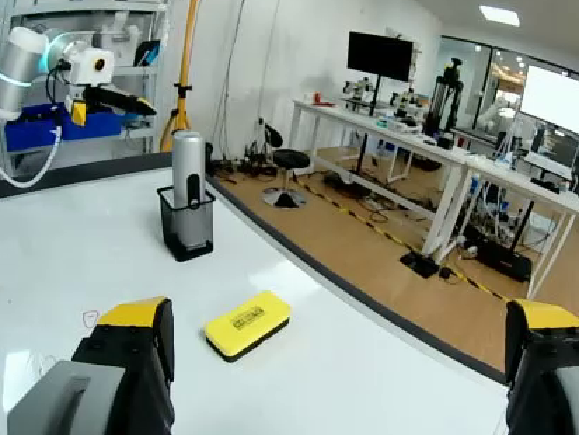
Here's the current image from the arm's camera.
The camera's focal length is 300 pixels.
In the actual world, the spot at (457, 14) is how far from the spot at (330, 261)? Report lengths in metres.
around 4.78 metres
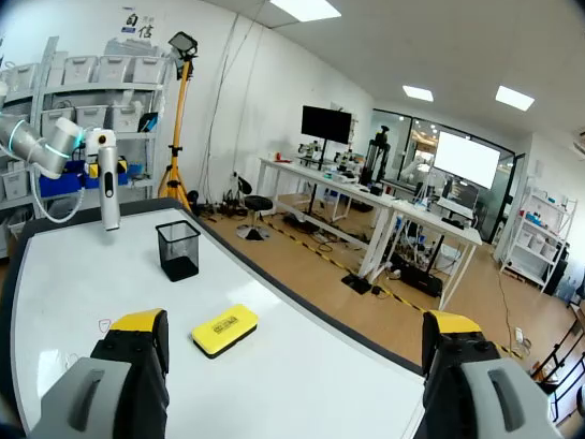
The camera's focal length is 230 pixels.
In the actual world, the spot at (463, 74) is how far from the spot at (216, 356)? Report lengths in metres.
around 3.74 metres
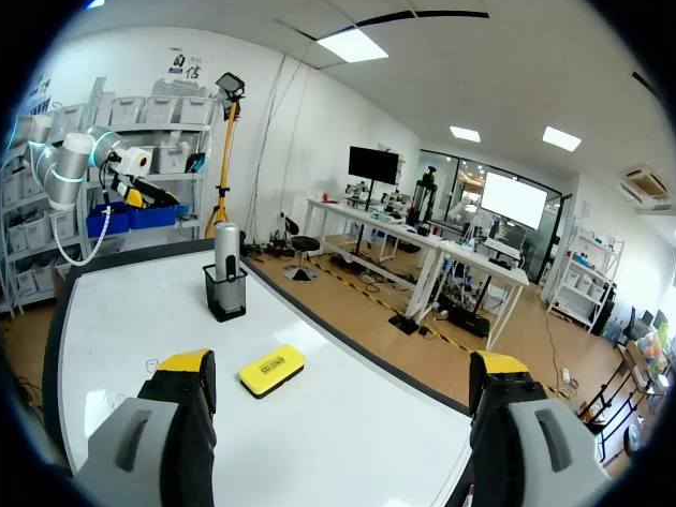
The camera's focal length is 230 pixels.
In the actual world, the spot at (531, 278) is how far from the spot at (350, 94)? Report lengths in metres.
around 5.77 metres
